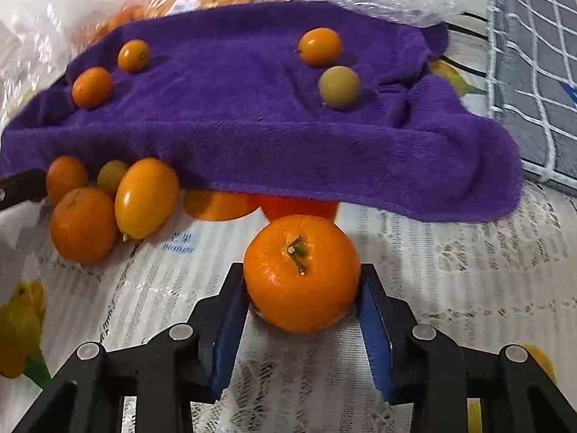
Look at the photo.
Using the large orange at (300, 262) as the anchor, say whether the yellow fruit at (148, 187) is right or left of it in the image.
left
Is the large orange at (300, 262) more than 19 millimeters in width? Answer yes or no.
yes
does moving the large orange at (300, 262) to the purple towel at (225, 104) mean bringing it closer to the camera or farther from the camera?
farther
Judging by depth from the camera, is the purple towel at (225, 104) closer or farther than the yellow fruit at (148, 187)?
farther
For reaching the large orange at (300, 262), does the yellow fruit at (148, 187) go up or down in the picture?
down
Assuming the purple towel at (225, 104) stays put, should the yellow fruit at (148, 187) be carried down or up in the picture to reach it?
up
